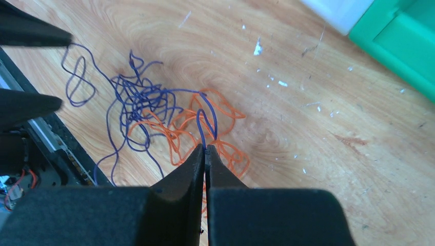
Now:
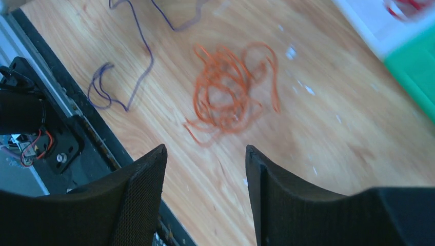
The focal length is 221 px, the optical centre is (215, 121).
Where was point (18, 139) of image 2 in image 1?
[6, 183]
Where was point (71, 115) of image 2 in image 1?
[54, 149]
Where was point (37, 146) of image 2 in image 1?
[22, 188]
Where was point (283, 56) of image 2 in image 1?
[252, 55]
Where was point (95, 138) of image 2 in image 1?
[80, 171]
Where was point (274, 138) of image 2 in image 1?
[254, 141]
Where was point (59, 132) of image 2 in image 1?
[42, 169]
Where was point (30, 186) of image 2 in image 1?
hidden
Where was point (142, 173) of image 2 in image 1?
on the gripper
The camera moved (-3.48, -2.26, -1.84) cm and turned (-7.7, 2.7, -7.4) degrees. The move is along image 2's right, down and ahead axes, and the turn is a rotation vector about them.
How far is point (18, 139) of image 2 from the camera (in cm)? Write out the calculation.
In image 1: (6, 183)
Lens distortion: small
Corrected for the turn = (6, 183) rotated by (7.7, -2.7, 7.4) degrees = (-15, 126)
Parallax in x = -15 - 18 = -33 px
Pixels from centre = -15 - 215 = -230 px
Depth = (focal length * move right - pixels from centre * move ahead) / parallax = (221 * (-3.48) - (-230) * (-1.84)) / (-33) = (-769.08 - 423.2) / (-33) = -1192.28 / (-33) = 36.1 cm
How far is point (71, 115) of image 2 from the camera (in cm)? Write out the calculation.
In image 1: (54, 149)
Lens distortion: small
Corrected for the turn = (54, 149) rotated by (7.7, -2.7, 7.4) degrees = (37, 97)
Parallax in x = 37 - 71 = -34 px
Pixels from centre = 37 - 215 = -178 px
Depth = (focal length * move right - pixels from centre * move ahead) / parallax = (221 * (-3.48) - (-178) * (-1.84)) / (-34) = (-769.08 - 327.52) / (-34) = -1096.6 / (-34) = 32.3 cm
